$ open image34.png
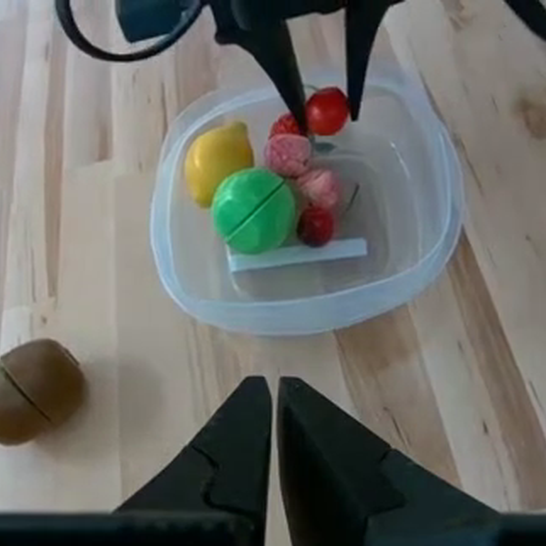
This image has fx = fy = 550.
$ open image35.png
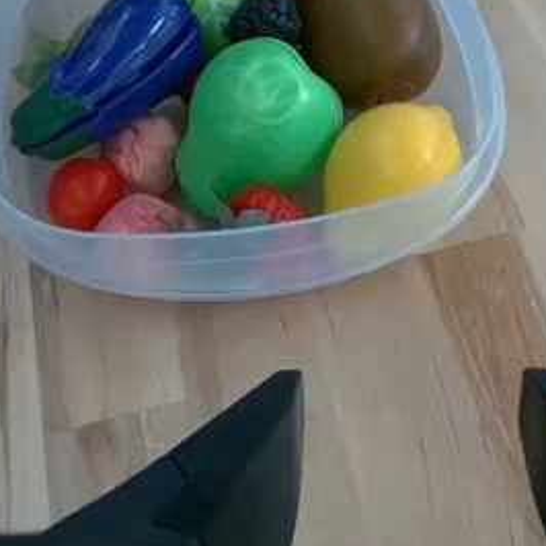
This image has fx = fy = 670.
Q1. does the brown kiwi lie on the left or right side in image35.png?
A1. right

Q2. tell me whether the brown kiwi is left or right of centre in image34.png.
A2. left

